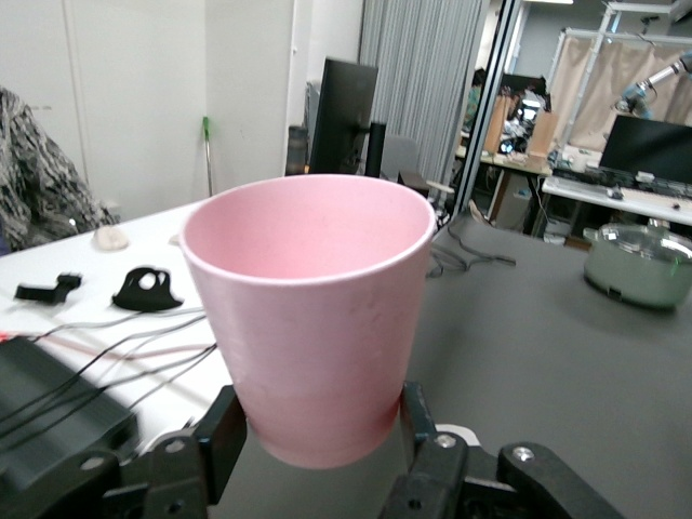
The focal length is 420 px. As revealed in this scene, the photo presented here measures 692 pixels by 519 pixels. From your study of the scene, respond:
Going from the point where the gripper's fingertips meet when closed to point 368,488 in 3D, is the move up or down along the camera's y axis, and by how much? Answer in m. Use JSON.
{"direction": "down", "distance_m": 0.205}

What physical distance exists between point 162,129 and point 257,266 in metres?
2.557

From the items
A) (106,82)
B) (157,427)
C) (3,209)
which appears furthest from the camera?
(106,82)

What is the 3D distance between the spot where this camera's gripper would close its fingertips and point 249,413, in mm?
41

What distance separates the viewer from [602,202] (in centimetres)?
217.5

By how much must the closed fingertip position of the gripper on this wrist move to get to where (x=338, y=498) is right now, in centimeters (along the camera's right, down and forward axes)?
(-0.2, 20.8, 31.5)

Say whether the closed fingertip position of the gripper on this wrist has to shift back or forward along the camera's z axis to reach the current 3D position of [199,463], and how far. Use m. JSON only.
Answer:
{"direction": "back", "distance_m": 0.058}

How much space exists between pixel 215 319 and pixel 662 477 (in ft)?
2.328

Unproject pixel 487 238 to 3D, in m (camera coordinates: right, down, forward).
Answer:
(0.446, -0.083, 1.358)

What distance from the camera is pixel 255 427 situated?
5.35 inches

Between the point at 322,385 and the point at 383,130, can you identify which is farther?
the point at 383,130

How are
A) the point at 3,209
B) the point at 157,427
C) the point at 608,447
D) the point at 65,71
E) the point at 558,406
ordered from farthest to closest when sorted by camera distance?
the point at 65,71 > the point at 3,209 > the point at 558,406 > the point at 608,447 > the point at 157,427

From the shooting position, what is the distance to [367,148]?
1236 mm

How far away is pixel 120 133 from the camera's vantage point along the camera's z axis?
213.5 cm

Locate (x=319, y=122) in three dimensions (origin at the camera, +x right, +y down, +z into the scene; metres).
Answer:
(-0.061, -0.286, 0.847)

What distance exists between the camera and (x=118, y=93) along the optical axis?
206.6 centimetres

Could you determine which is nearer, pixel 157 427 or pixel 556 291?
pixel 157 427

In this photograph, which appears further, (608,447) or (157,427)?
(608,447)

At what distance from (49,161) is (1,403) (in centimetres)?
99.1

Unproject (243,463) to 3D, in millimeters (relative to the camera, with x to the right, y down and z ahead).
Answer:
(-128, 241, 504)

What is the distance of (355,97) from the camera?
1.017 meters

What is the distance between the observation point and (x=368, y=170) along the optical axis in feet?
3.722

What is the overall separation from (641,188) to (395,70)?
5.362 feet

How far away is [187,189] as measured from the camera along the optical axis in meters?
2.647

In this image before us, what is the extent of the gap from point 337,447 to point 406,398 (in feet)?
0.096

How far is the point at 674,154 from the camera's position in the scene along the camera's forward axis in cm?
242.4

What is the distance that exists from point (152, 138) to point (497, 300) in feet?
6.945
